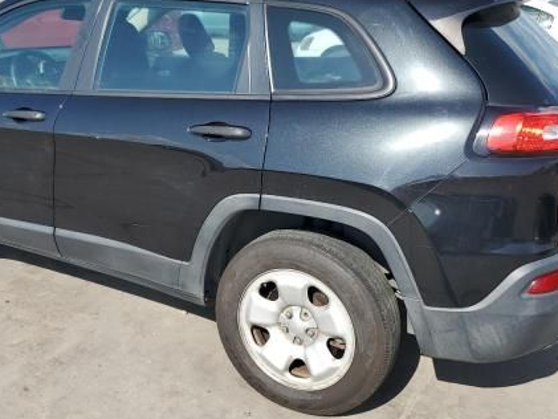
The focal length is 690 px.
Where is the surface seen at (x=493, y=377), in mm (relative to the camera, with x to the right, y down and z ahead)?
(965, 754, 3244)

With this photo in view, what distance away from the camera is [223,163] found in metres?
2.77

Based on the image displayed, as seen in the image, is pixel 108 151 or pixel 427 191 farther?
pixel 108 151

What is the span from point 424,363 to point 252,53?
5.46ft

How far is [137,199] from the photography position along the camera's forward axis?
9.97 ft

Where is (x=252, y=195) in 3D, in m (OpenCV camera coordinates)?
(-0.11, -0.06, 2.74)

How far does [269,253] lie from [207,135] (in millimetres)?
543

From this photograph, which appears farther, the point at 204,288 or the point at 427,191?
the point at 204,288

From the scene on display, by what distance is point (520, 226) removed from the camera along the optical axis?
2453 millimetres

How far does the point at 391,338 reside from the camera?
2661 mm

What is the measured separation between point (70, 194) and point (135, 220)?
1.29 feet

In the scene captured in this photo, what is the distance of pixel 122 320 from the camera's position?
140 inches

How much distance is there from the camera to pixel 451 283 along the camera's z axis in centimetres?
254

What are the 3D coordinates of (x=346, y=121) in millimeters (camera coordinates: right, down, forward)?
(250, -328, 2572)

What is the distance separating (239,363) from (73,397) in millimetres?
717

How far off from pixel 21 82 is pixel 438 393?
8.23 ft

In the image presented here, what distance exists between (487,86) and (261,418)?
1.56 metres

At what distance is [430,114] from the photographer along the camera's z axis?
8.08 feet

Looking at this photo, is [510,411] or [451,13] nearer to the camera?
[451,13]

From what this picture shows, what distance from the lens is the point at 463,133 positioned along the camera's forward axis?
95.6 inches

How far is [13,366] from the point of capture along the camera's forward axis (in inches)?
122
